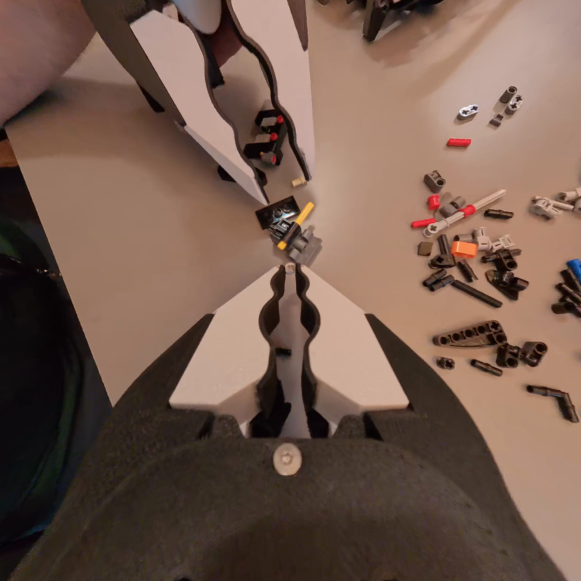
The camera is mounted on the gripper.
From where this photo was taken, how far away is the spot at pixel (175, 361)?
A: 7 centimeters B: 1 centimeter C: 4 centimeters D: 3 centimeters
A

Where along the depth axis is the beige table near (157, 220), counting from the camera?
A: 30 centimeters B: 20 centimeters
B

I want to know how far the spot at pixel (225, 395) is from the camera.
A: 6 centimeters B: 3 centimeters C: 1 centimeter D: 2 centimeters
A

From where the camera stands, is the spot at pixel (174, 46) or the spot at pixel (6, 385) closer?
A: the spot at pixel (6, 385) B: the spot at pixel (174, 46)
B

